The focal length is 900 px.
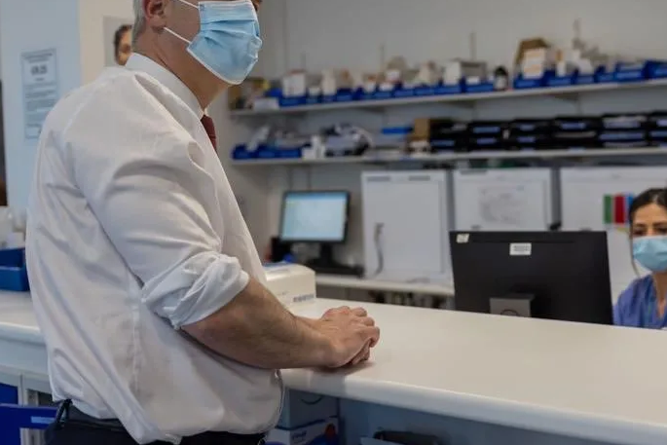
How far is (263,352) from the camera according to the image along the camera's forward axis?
1.35 meters

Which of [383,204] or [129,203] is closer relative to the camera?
[129,203]

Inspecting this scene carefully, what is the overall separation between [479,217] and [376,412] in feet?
10.2

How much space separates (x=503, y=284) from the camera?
7.44 feet

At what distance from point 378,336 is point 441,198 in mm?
3545

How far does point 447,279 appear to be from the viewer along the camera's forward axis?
199 inches

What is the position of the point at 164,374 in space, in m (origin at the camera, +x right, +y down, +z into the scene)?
(-0.25, 0.22, 1.36)

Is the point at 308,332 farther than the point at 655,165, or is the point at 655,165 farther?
the point at 655,165

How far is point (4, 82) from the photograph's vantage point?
336cm

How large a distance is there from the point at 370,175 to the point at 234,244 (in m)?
4.00

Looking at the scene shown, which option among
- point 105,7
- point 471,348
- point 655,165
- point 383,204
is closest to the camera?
point 471,348

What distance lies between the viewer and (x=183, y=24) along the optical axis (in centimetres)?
149

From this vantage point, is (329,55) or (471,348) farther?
(329,55)

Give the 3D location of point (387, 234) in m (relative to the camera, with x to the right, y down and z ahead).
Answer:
(0.32, 0.07, 5.37)

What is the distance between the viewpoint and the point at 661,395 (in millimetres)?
1214

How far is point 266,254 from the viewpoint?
6249 mm

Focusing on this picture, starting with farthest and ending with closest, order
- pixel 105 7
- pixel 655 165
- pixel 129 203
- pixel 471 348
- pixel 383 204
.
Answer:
pixel 383 204 → pixel 655 165 → pixel 105 7 → pixel 471 348 → pixel 129 203

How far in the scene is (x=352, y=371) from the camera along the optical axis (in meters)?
1.47

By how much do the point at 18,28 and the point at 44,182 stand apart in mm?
2080

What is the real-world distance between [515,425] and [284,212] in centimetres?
483

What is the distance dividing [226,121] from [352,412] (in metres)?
4.30

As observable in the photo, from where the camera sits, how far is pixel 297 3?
6.21 metres

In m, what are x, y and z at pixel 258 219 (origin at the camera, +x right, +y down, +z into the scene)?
(-0.52, -0.02, 6.34)
